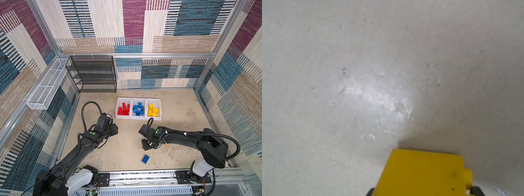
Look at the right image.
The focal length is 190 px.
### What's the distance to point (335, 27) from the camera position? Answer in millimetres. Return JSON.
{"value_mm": 104}

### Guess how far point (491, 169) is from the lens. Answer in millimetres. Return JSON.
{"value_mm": 101}

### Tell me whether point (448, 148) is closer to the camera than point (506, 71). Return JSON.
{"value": false}

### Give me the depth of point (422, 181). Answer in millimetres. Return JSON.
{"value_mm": 88}

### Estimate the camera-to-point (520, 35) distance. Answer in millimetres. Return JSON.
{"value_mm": 77}

